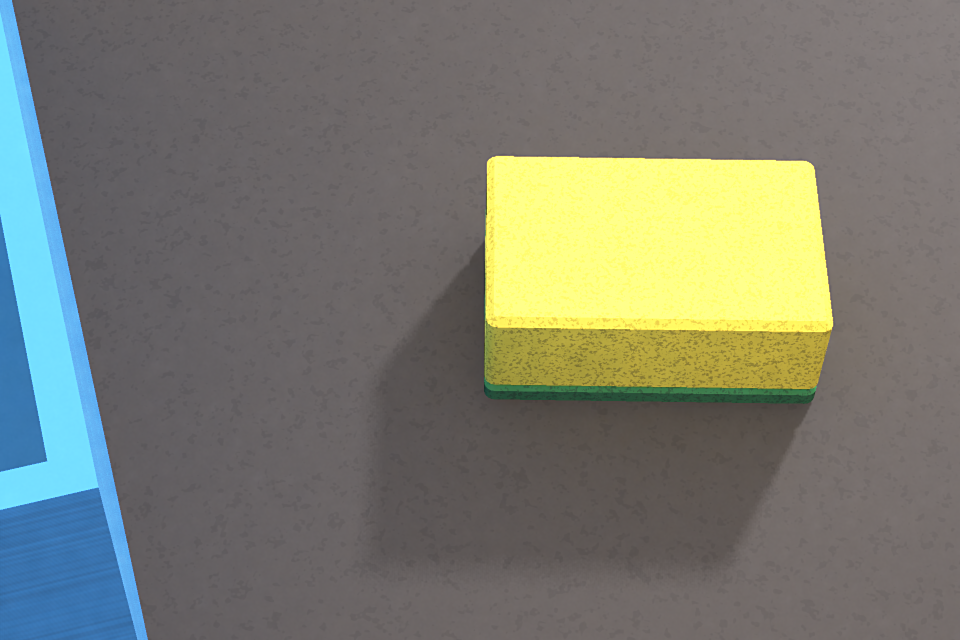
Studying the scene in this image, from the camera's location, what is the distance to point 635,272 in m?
0.53

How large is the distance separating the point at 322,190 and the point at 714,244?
12.2 centimetres

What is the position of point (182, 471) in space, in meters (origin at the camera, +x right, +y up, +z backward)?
(-0.078, -0.040, -0.529)

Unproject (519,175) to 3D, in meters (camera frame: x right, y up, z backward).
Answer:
(0.011, 0.039, -0.545)

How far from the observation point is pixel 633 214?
0.54m

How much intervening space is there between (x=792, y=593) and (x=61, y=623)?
217 millimetres

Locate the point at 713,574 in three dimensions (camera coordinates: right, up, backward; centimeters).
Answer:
(5.9, -6.5, -51.3)

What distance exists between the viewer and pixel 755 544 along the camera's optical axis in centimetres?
51.9

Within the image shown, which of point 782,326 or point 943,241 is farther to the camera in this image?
point 943,241

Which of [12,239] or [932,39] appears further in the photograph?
[932,39]

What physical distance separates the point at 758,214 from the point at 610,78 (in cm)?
9.6

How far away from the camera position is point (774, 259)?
0.53 m

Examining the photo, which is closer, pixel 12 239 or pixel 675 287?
pixel 12 239

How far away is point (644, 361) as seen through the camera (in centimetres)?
52.9

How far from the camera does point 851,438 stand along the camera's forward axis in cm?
53.9

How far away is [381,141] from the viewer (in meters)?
0.60

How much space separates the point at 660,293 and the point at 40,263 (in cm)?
20.8

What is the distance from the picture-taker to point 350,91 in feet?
2.00

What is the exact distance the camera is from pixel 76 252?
1.878 feet

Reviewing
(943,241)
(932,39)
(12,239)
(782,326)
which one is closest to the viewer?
(12,239)

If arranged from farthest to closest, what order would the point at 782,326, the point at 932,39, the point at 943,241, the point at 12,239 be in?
the point at 932,39 → the point at 943,241 → the point at 782,326 → the point at 12,239

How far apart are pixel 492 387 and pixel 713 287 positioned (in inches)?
2.56

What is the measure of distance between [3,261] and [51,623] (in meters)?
0.23
